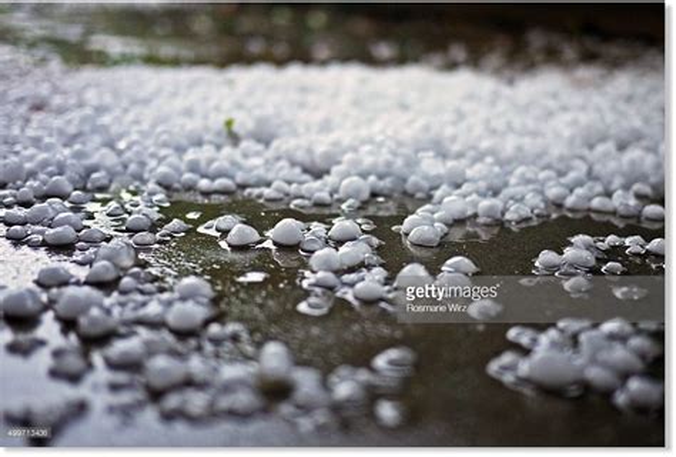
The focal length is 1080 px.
Input: how long is the white hailstone at (552, 370) actually, not in the image
No need to be exact. Tell me briefly.
Output: Roughly 1 centimeter.
